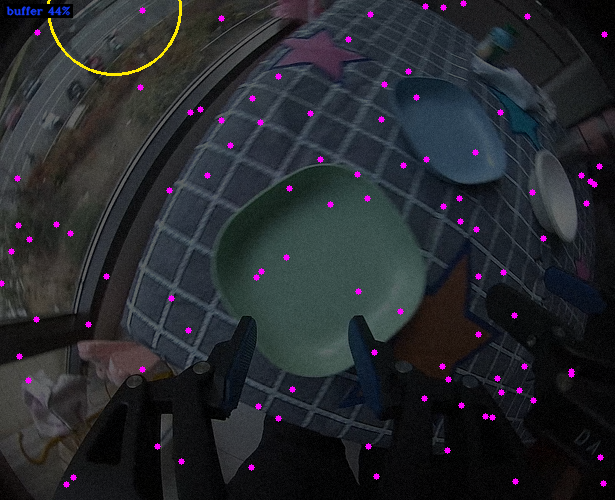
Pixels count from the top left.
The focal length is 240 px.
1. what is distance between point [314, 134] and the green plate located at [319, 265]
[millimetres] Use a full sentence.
Going straight from point [314, 134] to the green plate located at [319, 265] covers 117 mm.
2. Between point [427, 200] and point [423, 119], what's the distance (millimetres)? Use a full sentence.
The real-world distance between point [427, 200] and point [423, 119] is approximately 98 mm.
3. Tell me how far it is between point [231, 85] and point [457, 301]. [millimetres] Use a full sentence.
The actual distance between point [231, 85] and point [457, 301] is close to 850 mm.
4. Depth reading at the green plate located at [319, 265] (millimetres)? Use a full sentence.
In camera coordinates, the green plate located at [319, 265] has a depth of 180 mm.
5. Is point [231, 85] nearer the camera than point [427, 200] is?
No.
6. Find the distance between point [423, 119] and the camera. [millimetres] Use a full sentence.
The photo places point [423, 119] at a depth of 196 mm.
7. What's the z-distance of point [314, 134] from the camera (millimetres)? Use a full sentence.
Point [314, 134] lies at roughly 189 mm from the camera.
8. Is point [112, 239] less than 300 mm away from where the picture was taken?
No.
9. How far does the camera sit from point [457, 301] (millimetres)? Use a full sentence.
Relative to the camera, point [457, 301] sits at a depth of 187 mm.
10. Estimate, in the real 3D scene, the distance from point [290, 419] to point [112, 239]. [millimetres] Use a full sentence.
The distance separating point [290, 419] and point [112, 239] is roughly 676 mm.
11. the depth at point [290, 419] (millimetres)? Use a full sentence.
Measured from the camera, point [290, 419] is 170 mm away.
